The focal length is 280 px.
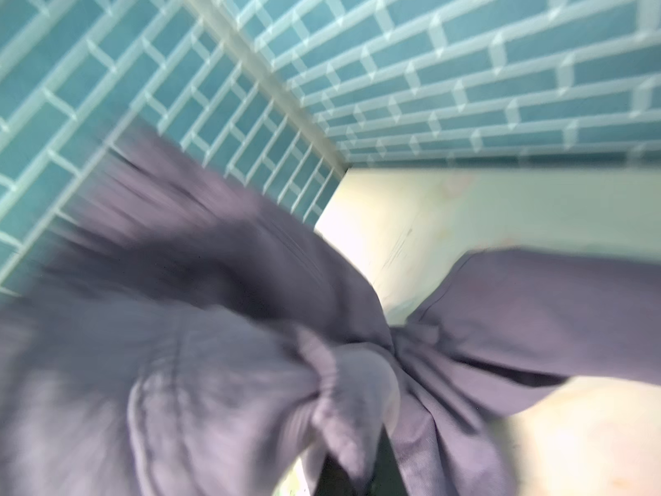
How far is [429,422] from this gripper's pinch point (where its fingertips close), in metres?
0.222

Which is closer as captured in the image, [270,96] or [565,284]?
[565,284]

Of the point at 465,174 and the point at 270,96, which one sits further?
the point at 270,96

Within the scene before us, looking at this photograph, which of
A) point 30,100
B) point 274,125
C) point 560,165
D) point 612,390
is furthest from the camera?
point 274,125

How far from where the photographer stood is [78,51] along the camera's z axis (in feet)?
1.443

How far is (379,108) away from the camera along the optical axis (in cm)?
52.7

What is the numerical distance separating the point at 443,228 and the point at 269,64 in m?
0.454

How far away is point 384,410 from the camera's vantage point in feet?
0.271

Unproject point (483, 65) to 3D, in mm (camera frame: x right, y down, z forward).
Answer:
(200, -222, 353)

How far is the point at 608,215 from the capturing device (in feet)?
0.976

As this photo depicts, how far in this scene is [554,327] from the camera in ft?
0.855

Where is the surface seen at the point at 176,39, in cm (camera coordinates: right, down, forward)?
(-24.9, -31.9, 49.0)

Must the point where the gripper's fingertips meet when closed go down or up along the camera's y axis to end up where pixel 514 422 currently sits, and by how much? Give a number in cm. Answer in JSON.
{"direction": "down", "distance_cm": 10.9}

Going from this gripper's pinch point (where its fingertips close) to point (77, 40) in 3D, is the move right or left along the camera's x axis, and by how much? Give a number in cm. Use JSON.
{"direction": "left", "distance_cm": 36.1}

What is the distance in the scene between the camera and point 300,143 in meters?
0.642

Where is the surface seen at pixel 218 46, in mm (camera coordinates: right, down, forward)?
(-195, -331, 522)

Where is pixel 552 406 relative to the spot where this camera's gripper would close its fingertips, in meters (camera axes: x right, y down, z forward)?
(0.206, 0.089, 0.152)

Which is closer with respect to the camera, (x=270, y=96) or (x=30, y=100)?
(x=30, y=100)

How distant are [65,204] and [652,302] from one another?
0.743 metres

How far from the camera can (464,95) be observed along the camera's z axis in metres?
0.406

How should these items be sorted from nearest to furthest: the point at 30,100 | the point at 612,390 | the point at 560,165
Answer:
the point at 612,390
the point at 560,165
the point at 30,100

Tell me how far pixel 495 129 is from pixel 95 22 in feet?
1.985

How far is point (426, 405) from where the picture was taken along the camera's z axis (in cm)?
27.8

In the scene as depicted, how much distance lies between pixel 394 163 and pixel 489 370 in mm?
449

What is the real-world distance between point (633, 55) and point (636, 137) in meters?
0.098

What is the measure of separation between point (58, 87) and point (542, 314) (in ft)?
2.249

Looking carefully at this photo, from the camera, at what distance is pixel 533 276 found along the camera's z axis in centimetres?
30.2
